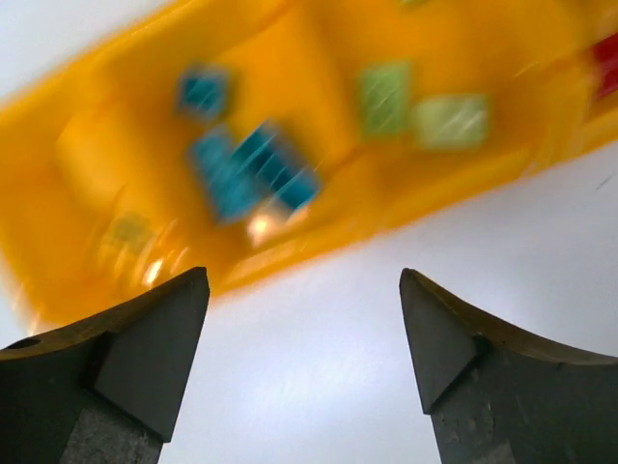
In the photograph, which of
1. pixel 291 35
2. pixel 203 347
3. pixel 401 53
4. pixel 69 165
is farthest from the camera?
pixel 203 347

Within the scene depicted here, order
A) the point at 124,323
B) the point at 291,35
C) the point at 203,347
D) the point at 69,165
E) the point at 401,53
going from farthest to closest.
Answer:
the point at 203,347 → the point at 69,165 → the point at 401,53 → the point at 291,35 → the point at 124,323

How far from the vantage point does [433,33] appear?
264 mm

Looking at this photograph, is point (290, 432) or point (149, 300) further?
point (290, 432)

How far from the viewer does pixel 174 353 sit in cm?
11.7

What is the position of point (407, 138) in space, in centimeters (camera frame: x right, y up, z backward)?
(6.4, 6.5, -27.2)

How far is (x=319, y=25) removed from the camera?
27.4cm

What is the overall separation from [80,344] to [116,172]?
24.1 centimetres

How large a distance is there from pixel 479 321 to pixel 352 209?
0.495 ft

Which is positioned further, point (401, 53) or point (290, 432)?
point (290, 432)

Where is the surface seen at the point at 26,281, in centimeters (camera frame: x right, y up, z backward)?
(-20.1, -3.6, -25.9)

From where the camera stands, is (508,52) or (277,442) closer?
(508,52)

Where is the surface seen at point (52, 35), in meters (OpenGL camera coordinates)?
(-0.216, 0.158, -0.305)

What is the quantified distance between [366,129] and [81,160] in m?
0.21

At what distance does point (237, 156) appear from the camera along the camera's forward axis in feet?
0.91

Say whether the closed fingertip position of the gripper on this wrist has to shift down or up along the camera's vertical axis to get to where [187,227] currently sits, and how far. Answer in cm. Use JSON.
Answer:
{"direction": "up", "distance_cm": 2.0}

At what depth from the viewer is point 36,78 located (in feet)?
1.03

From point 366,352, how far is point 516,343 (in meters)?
0.25

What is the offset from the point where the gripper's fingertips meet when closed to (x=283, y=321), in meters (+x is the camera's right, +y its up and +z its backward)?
(-0.023, -0.058, -0.170)

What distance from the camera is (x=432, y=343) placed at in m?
0.11

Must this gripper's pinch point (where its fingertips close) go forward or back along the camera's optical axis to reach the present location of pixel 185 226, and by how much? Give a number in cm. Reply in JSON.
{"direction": "forward", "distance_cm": 9.0}

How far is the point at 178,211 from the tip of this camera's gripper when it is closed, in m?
0.12

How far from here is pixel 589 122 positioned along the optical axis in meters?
0.22

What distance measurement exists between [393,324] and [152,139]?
0.734 ft

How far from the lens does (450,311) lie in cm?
9.8

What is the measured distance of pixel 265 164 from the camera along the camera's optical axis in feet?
0.85

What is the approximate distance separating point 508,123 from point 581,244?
109mm
